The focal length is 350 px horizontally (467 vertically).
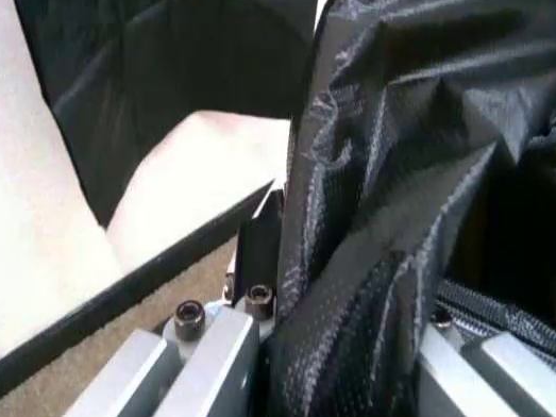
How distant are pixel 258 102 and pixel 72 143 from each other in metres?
0.217

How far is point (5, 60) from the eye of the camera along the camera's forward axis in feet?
0.859

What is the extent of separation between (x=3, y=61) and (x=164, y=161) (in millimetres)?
185

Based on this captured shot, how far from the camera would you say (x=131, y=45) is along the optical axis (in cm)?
31.0

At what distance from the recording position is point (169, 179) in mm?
444

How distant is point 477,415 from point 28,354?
519 mm

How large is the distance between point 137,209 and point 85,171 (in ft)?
0.488

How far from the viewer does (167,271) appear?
52.5 centimetres

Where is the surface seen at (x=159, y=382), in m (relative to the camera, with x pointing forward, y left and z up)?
(0.076, 0.027, -0.030)

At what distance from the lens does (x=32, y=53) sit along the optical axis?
0.720 ft

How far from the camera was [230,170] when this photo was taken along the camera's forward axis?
1.696 feet

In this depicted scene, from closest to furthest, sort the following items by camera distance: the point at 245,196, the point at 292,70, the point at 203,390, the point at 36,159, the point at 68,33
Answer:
the point at 203,390 < the point at 68,33 < the point at 36,159 < the point at 292,70 < the point at 245,196

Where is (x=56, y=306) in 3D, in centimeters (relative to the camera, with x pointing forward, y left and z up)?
(41.7, 28.1, -9.4)

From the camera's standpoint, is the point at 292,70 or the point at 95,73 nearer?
the point at 95,73

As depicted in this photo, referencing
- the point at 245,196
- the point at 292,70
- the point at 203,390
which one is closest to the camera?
the point at 203,390

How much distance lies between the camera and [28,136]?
299 mm

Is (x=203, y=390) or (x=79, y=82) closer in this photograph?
(x=203, y=390)

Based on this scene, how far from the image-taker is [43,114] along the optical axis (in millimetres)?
299

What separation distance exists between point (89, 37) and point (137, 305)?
0.332 metres

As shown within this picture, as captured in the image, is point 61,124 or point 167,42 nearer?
point 61,124

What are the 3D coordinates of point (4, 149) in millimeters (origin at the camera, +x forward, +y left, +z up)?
(290, 244, 40)

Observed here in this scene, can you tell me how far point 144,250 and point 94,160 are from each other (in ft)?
0.666

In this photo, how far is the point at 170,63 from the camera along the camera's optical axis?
35.8 cm
